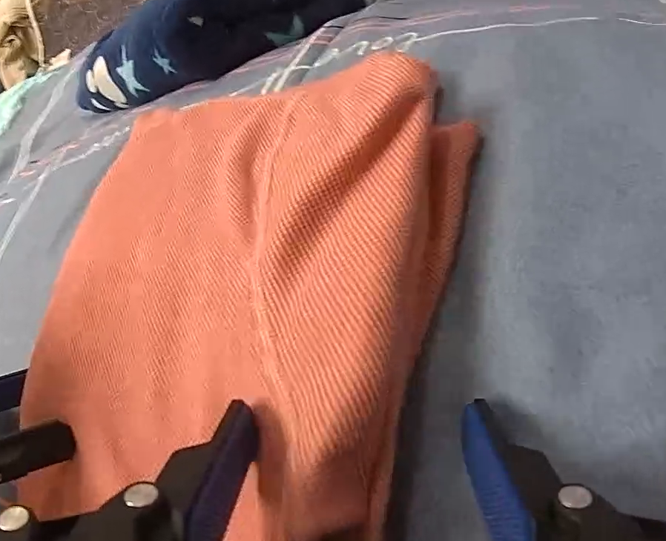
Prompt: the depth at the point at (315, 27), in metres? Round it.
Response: about 0.37 metres

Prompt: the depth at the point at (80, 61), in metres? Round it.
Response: about 0.72 metres

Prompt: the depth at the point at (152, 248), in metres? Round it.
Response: about 0.19 metres

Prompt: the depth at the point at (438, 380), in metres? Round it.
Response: about 0.13 metres

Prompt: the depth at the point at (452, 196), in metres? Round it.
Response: about 0.15 metres

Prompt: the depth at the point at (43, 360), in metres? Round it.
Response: about 0.19 metres

